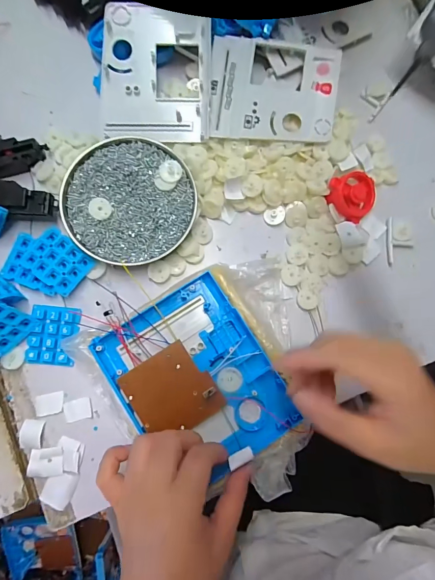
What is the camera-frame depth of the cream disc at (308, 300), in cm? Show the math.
Edges: (296, 300), (318, 300)
True size across the view ≈ 2.3 cm
Apparent size = 318 − 296 = 22 px
Focal length ≈ 320 px
Distance = focal length × true size ÷ apparent size = 320 × 2.3 ÷ 22 = 33.5 cm
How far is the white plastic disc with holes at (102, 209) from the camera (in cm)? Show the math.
Edges: (88, 209), (113, 209)
True size across the view ≈ 2.6 cm
Apparent size = 113 − 88 = 25 px
Distance = focal length × true size ÷ apparent size = 320 × 2.6 ÷ 25 = 33.3 cm
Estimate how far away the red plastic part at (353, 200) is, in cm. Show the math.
Edges: (355, 170), (355, 224)
True size across the view ≈ 5.9 cm
Apparent size = 224 − 170 = 54 px
Distance = focal length × true size ÷ apparent size = 320 × 5.9 ÷ 54 = 35.0 cm
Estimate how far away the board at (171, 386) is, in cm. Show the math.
Edges: (137, 418), (208, 373)
True size across the view ≈ 7.6 cm
Apparent size = √((208 − 137)² + (418 − 373)²) = 84 px
Distance = focal length × true size ÷ apparent size = 320 × 7.6 ÷ 84 = 29.0 cm
